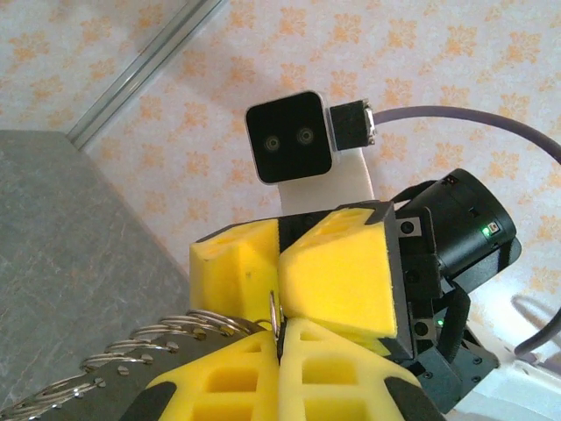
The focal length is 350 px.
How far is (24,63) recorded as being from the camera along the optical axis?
1.550 feet

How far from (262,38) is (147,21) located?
0.642 ft

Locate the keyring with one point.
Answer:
(273, 309)

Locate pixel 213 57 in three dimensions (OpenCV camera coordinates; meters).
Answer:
(-0.117, -0.286, 0.638)

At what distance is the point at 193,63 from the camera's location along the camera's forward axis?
646 millimetres

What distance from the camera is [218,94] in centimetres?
65.0

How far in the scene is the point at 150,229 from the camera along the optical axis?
2.399ft

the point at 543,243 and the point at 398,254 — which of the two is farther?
the point at 543,243

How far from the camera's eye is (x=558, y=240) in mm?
601

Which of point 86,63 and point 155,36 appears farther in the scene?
point 155,36

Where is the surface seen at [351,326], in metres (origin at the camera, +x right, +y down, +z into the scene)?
(0.020, 0.031, 0.091)

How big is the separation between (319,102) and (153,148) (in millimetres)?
594

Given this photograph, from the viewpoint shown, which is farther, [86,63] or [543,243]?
[543,243]

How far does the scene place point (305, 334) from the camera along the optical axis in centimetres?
8.4

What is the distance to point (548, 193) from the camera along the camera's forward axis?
1.932 feet

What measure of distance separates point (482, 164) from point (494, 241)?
0.465 meters

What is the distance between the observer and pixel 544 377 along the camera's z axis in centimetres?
27.2

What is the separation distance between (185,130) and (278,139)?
0.542 m
